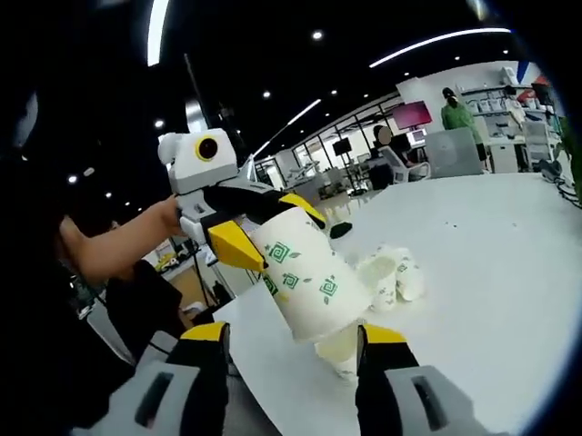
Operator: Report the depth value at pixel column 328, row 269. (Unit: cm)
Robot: The camera is 11.8 cm from pixel column 328, row 269.
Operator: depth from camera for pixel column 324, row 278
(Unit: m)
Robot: 0.114 m.
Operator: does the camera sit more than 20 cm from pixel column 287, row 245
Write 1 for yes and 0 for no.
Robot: 0
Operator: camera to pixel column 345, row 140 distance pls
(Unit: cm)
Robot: Around 390.0 cm.
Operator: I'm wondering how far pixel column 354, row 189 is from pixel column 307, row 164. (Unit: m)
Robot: approx 1.550 m
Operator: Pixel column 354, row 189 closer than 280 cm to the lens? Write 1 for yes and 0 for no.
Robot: 0
